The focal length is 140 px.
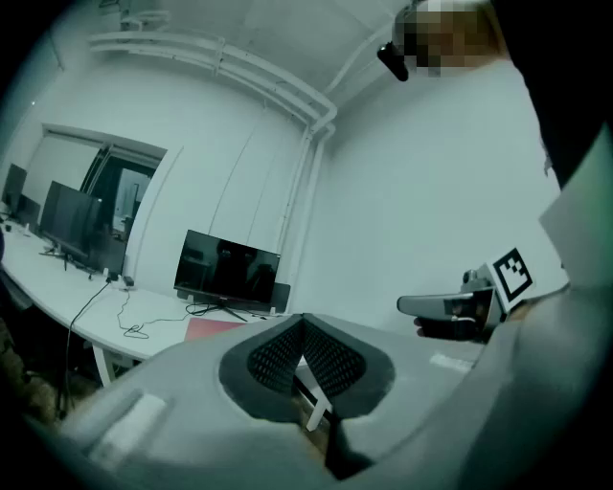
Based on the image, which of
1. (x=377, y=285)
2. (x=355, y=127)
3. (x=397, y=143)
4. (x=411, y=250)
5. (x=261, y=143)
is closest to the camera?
(x=411, y=250)

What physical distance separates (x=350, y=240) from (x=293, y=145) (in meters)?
1.199

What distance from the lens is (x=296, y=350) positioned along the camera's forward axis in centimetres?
9.5

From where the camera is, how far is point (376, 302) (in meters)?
0.831

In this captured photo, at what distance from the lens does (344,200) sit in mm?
1341

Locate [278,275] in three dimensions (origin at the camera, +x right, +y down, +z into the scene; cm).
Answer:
(-22.7, 28.5, 123.9)

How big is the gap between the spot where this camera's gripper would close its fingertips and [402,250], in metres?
0.927

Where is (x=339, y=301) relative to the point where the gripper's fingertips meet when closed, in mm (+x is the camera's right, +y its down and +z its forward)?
(263, 402, 939)

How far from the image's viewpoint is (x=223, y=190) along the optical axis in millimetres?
1046

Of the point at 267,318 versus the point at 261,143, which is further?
the point at 261,143

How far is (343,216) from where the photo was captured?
1.289 meters

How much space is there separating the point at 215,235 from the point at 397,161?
1.571m

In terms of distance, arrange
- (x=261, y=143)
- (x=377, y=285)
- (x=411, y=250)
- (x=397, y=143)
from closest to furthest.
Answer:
(x=411, y=250) → (x=377, y=285) → (x=397, y=143) → (x=261, y=143)

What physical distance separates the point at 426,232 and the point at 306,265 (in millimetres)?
1017

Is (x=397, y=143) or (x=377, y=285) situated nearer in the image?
(x=377, y=285)

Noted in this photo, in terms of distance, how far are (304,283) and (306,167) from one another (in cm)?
124.0

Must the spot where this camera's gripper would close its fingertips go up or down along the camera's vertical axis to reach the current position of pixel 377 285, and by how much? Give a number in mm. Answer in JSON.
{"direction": "down", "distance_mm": 227}

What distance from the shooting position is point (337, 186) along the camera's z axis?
1473mm

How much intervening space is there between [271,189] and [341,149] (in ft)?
3.552

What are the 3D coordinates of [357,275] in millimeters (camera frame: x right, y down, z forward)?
(390, 237, 1008)

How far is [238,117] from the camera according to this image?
3.616 ft

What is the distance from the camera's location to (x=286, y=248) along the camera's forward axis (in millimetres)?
1301

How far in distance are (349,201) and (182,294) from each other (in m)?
1.505

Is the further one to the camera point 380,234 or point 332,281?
point 332,281

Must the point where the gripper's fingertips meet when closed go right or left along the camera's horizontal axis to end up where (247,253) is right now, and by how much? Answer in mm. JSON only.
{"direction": "left", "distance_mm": 375}

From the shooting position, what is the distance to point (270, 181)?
1.272m

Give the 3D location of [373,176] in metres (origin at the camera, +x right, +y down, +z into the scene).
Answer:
(0.608, -0.586, 1.146)
